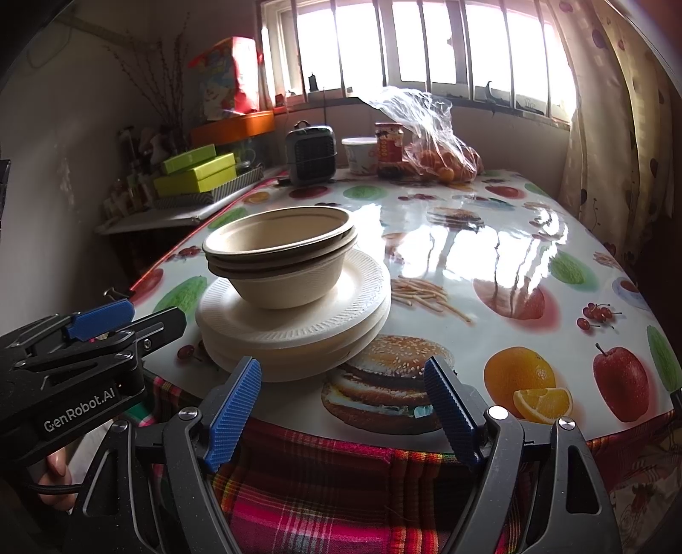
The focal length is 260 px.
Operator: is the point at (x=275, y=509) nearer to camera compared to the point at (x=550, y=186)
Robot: yes
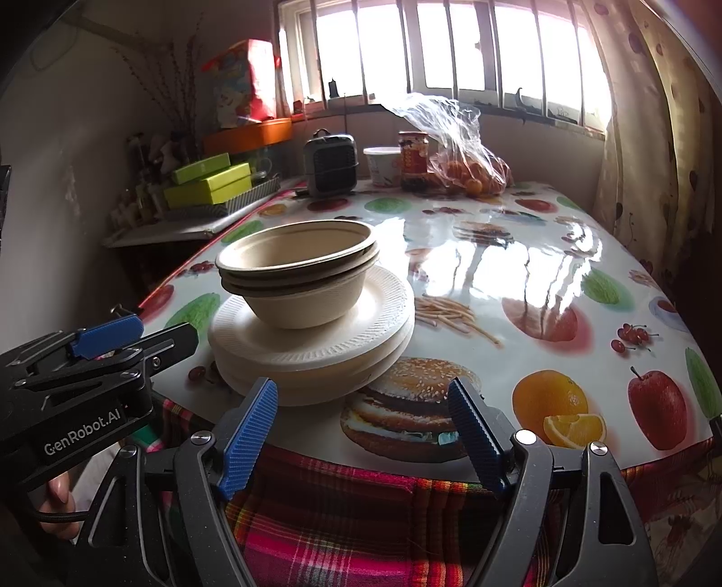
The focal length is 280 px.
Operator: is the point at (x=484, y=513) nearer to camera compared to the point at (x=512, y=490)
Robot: no
